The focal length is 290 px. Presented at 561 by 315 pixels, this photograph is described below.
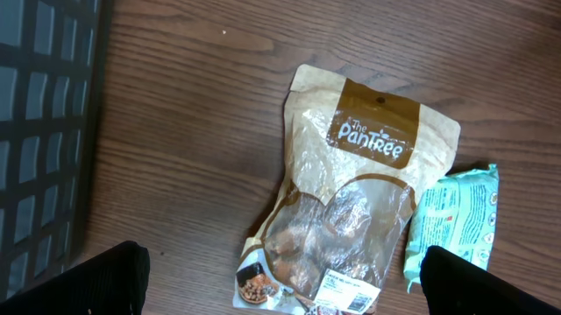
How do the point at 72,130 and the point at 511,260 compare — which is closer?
the point at 72,130

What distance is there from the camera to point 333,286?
0.816ft

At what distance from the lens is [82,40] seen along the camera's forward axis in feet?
0.62

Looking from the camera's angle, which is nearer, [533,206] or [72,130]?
[72,130]

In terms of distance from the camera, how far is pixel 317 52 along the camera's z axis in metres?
0.25

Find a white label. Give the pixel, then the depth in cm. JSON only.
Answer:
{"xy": [349, 290], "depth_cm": 24.8}

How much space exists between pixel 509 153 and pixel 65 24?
377 millimetres

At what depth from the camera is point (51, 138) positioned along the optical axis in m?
0.18

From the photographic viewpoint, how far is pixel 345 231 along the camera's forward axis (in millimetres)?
241

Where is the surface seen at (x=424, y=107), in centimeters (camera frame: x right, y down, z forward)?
(12.6, -4.5, 24.8)

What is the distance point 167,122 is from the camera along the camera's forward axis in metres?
0.26

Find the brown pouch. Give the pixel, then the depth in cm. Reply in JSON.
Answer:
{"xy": [351, 210], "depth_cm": 23.9}

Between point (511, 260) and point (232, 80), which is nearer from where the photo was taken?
point (232, 80)

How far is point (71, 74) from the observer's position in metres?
0.18

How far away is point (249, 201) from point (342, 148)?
0.10m

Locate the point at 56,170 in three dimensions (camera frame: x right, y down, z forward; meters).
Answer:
(-0.150, 0.008, 0.188)

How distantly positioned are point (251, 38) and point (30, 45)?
0.15 m

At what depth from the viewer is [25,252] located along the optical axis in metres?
0.17

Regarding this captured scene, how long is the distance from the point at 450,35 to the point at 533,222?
0.21 meters
